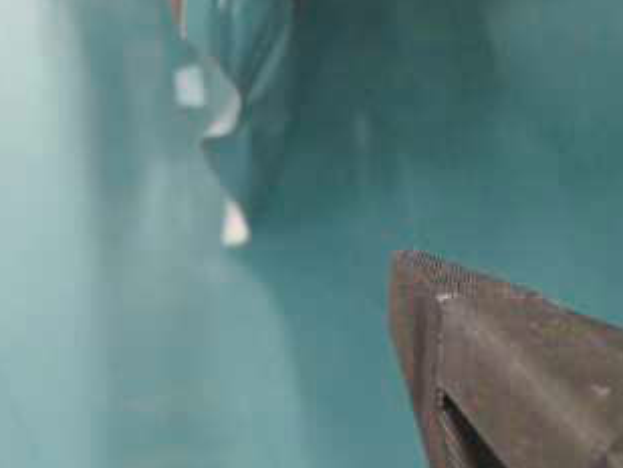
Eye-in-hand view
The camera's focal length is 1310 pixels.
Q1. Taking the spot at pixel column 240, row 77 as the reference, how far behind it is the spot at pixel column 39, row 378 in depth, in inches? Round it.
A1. 3 inches

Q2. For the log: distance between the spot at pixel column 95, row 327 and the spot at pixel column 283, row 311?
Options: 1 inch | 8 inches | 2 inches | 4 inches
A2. 2 inches

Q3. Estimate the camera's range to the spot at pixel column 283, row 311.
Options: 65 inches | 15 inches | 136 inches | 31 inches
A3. 15 inches

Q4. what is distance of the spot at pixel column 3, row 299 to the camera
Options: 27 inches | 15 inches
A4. 15 inches

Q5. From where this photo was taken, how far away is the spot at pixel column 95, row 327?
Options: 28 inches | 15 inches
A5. 15 inches

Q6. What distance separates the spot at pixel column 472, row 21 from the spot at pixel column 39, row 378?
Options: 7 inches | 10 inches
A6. 7 inches

